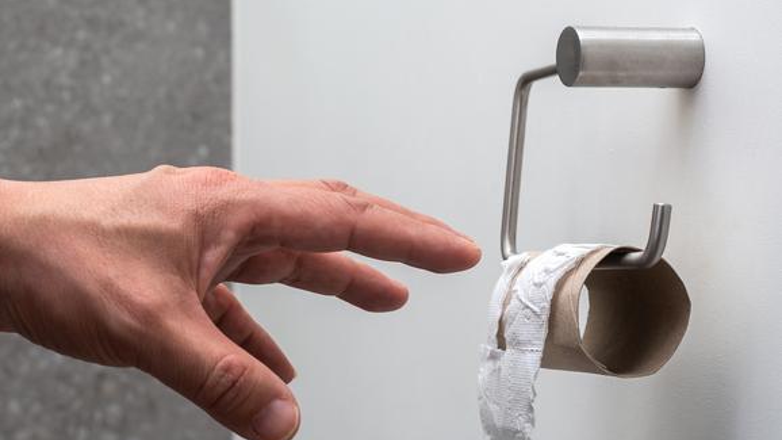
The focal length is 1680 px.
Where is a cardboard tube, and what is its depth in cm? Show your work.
Position in the image: (617, 320)
Endpoints: (547, 337), (689, 299)
Span in the image = √((689 − 547)² + (337 − 299)²) = 147 px
True span ≈ 5.0 cm
Depth = focal length × true span ÷ span in the image = 1680 × 5.0 ÷ 147 = 57.1 cm
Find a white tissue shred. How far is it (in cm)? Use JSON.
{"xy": [517, 385], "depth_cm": 56.4}
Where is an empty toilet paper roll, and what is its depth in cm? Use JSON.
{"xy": [560, 344], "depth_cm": 55.5}
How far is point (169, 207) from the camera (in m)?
0.588
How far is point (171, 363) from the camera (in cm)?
56.5
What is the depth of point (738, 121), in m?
0.559
